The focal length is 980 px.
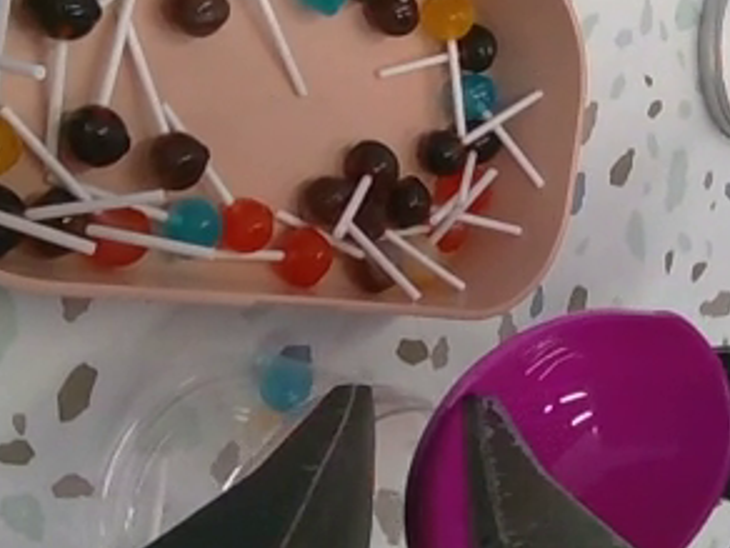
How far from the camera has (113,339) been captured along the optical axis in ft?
0.80

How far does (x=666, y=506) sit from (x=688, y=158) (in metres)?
0.22

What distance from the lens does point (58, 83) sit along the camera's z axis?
21.5 cm

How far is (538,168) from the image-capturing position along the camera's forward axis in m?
0.29

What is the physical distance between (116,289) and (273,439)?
89mm

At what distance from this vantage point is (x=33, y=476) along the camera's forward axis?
0.23m

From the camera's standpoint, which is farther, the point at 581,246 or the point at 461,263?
the point at 581,246

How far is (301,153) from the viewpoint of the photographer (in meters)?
0.27

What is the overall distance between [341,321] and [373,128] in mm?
57

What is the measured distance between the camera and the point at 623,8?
0.36 meters

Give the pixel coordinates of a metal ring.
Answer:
[711, 51]

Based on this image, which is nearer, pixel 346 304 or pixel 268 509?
pixel 268 509

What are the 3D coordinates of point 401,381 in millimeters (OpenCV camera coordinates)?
(12, 33, 307)

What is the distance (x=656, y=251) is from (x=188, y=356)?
21.7cm

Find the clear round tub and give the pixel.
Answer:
(188,434)

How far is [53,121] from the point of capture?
21.7cm

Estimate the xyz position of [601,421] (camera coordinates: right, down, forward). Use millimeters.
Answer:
(52, 33, 213)

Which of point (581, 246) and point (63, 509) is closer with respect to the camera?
point (63, 509)

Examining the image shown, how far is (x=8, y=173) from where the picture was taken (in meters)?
0.21
